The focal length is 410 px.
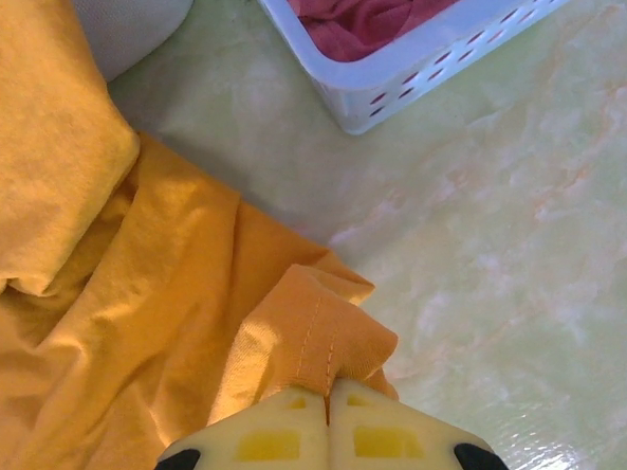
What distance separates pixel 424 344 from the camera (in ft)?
0.62

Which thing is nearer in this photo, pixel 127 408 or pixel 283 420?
pixel 283 420

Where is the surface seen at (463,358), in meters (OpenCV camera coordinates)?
(0.069, 0.057, 0.187)

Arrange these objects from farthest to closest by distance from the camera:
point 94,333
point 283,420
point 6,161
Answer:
point 94,333, point 6,161, point 283,420

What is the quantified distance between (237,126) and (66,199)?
8.6cm

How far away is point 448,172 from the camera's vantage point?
0.640ft

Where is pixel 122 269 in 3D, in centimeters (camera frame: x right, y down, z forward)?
(-8.9, 1.6, 19.2)

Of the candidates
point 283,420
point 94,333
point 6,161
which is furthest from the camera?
point 94,333

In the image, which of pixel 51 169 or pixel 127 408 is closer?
pixel 51 169

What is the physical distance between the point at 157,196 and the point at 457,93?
152 mm

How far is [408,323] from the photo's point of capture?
19.2cm

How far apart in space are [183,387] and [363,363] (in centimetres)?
12.2

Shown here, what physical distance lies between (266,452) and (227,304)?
0.12m

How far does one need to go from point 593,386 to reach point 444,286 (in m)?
0.08

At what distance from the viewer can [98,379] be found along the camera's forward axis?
0.625 ft

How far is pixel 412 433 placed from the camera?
6.8cm

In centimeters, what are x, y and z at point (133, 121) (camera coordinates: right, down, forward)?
(-9.6, -6.1, 22.2)

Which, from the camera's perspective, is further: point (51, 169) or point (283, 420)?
point (51, 169)

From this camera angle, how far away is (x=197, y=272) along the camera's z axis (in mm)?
193

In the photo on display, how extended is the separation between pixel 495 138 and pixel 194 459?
0.19 m

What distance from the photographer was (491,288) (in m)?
0.19

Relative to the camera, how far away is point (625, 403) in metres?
0.17

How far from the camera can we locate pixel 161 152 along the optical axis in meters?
0.20
